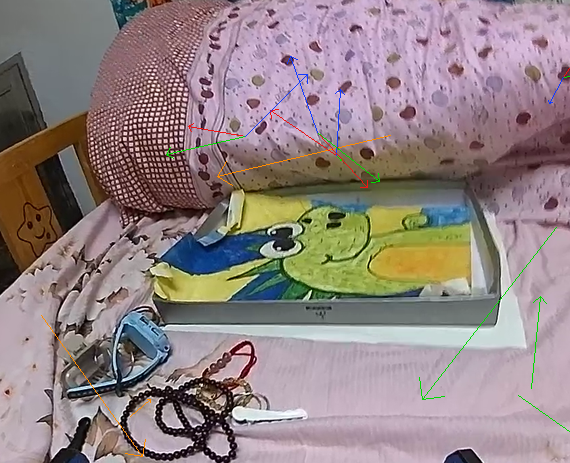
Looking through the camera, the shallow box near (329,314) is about thirty-six centimetres away.
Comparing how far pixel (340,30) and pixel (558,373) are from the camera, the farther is pixel (340,30).
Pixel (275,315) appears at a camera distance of thirty-eight centimetres.
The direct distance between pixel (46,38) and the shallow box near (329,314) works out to one hundred forty-nine centimetres.
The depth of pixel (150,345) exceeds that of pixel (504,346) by six centimetres.
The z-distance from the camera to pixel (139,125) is sixty centimetres.
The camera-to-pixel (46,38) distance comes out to one hundred twenty-three centimetres.
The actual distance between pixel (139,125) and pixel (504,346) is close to fifty-six centimetres.
